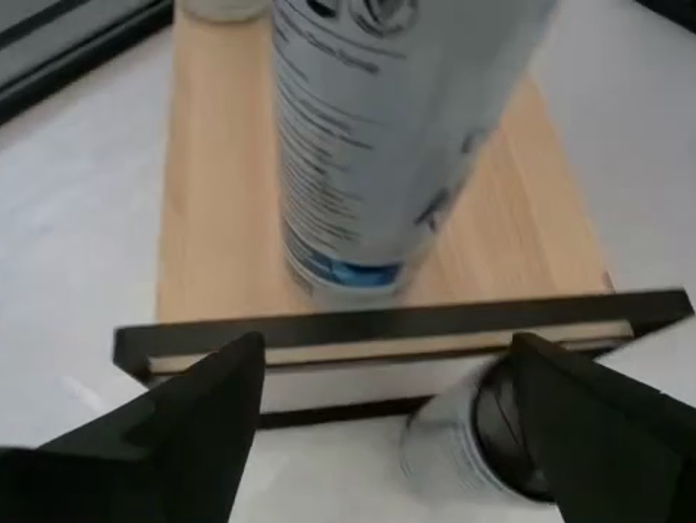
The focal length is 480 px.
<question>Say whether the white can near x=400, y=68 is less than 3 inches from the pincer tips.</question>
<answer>yes</answer>
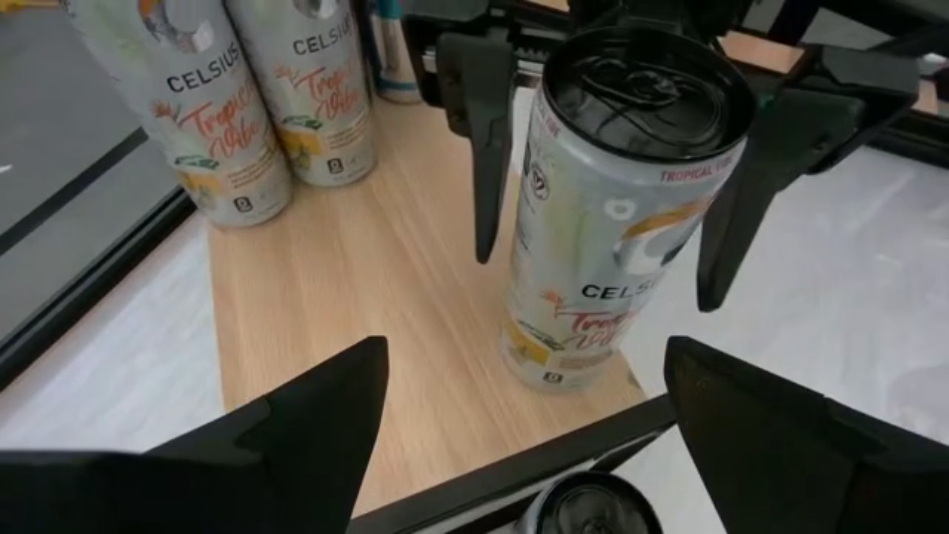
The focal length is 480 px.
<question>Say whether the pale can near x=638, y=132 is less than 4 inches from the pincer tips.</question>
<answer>yes</answer>
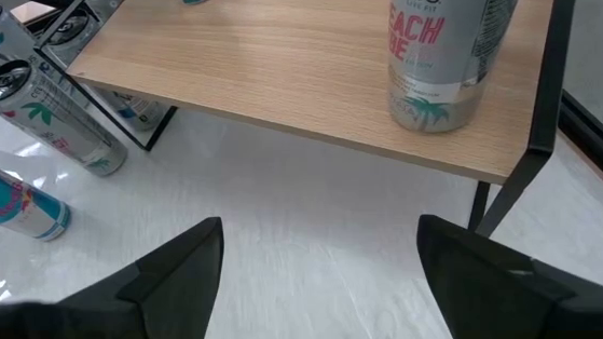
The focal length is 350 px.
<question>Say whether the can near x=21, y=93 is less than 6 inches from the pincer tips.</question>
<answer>no</answer>
